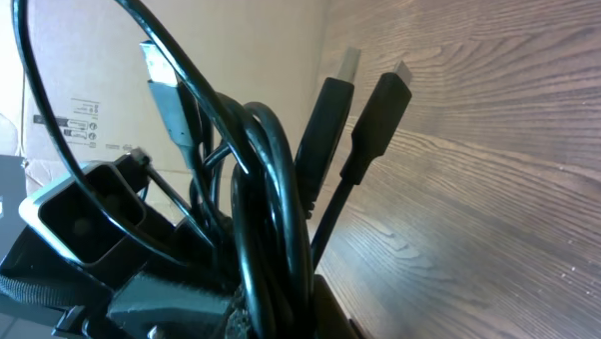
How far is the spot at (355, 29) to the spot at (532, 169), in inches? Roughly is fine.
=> ~19 in
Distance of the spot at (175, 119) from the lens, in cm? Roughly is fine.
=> ~12 cm
